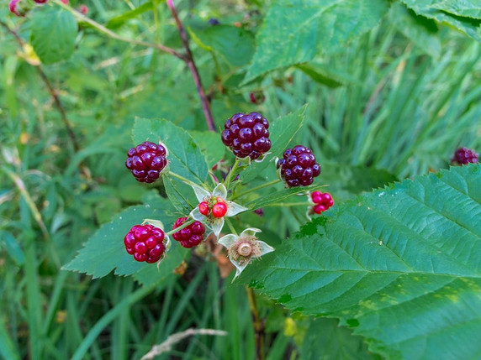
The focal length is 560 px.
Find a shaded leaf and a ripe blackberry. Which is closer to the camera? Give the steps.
Shaded leaf: pixel (175, 145), depth ≈ 21.2 cm
Ripe blackberry: pixel (247, 135), depth ≈ 18.2 cm
Comparison: 18.2 < 21.2
Closer to the camera: ripe blackberry
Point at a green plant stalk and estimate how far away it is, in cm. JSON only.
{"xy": [256, 188], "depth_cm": 20.1}
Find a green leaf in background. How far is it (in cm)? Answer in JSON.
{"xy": [113, 242], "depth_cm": 20.9}
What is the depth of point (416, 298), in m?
0.177
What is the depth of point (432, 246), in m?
0.195
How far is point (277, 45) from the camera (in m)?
0.251
